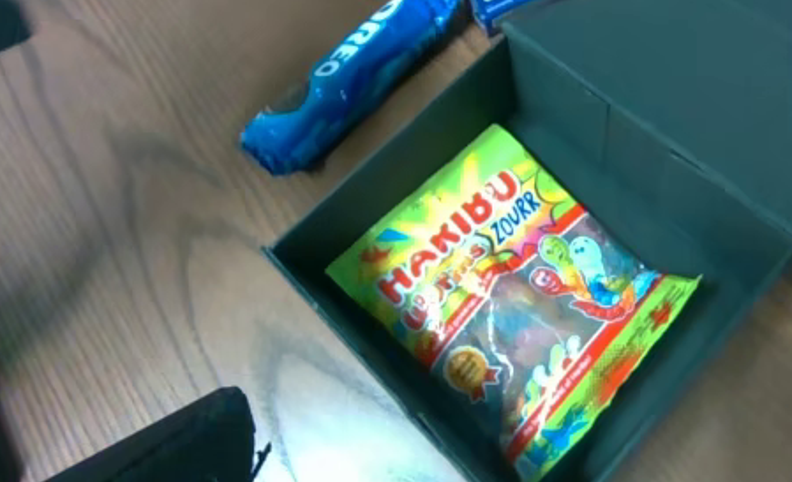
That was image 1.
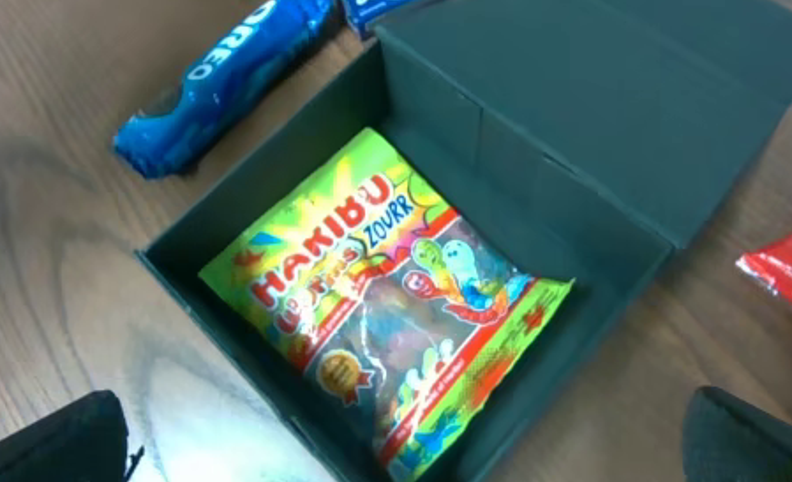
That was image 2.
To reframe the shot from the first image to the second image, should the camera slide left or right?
right
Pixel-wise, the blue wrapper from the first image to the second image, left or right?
left
